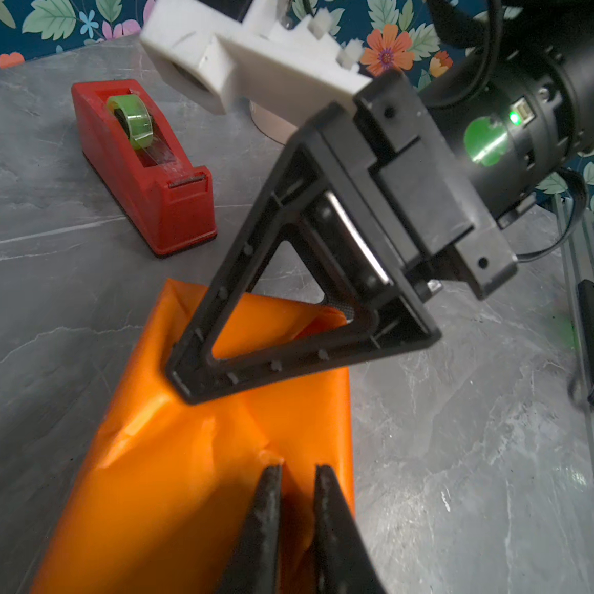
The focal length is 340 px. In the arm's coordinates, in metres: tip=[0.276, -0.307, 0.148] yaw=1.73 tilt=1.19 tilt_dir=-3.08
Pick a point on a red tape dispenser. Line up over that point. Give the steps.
Red tape dispenser: at (142, 165)
Where the gripper would land: (297, 488)
Gap right in the picture ≈ -0.113 m
Gap up in the picture ≈ 0.240 m
Picture right, in the arm's axes = (cos(yaw), sin(yaw)) = (cos(1.73), sin(1.73)) = (-0.159, 0.987)
Picture up, in the arm's axes = (-sin(yaw), cos(yaw)) = (-0.987, -0.159)
Move = gap right · picture right + gap up · picture up = -0.113 · (-0.159, 0.987) + 0.240 · (-0.987, -0.159) = (-0.219, -0.150) m
Target = tip + move = (0.276, -0.307) + (-0.219, -0.150) = (0.057, -0.457) m
Distance to move = √((-0.219)² + (-0.150)²) = 0.265 m
Lined up already (within 0.02 m)? 0.265 ≥ 0.02, so no
